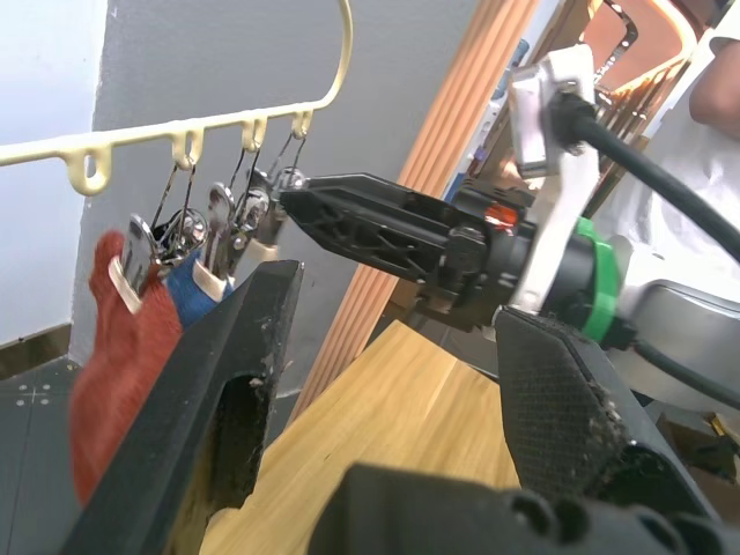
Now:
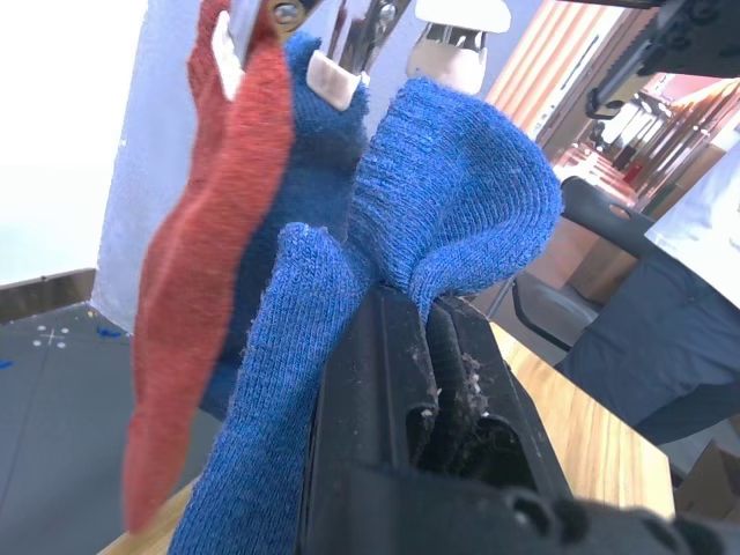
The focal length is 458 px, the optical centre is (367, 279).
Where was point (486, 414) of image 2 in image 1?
on the gripper
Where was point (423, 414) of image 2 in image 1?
on the gripper
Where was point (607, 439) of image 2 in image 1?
hidden
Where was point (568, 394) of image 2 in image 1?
hidden
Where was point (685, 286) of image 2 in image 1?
hidden
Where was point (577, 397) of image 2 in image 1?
hidden
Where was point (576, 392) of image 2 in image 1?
hidden
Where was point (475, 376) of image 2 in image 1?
on the gripper
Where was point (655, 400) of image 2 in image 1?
hidden
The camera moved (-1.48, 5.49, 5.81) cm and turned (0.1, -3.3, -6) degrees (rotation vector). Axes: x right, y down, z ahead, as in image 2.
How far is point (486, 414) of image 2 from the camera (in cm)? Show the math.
In image 1: it moves with the camera, so can't triangulate
Depth ≈ 6.0 cm
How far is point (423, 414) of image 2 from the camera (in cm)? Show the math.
In image 1: it moves with the camera, so can't triangulate
Depth ≈ 6.0 cm
